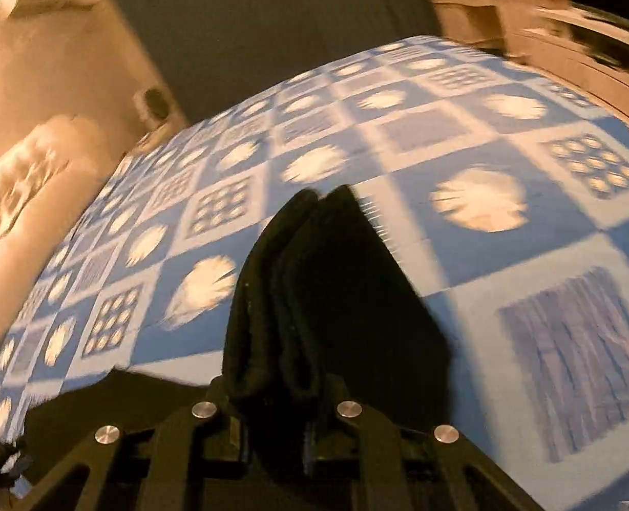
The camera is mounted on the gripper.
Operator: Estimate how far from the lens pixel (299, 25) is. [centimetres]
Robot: 231.4
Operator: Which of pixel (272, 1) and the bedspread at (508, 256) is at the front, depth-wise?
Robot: bedspread at (508, 256)
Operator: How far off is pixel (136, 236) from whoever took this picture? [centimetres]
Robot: 76.0
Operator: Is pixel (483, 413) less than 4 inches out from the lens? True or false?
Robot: False.
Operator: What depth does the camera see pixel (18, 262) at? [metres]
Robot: 0.881
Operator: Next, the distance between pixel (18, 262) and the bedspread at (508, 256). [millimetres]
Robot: 1558
